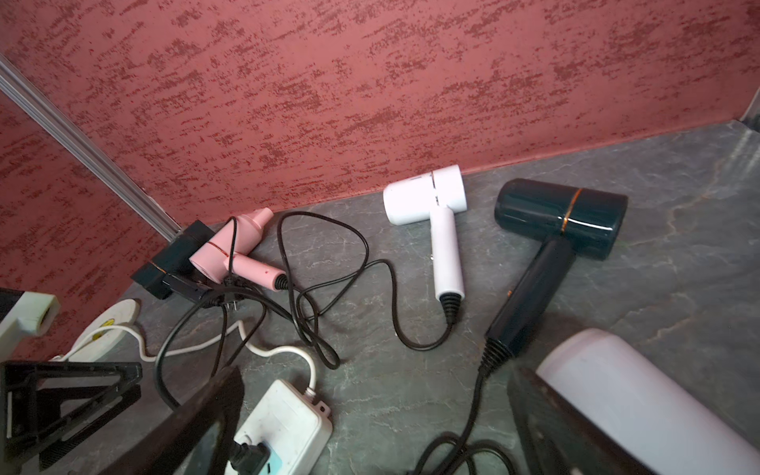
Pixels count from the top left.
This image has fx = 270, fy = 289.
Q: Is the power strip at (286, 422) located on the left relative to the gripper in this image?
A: Yep
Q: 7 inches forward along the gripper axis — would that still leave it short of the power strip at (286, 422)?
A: Nope
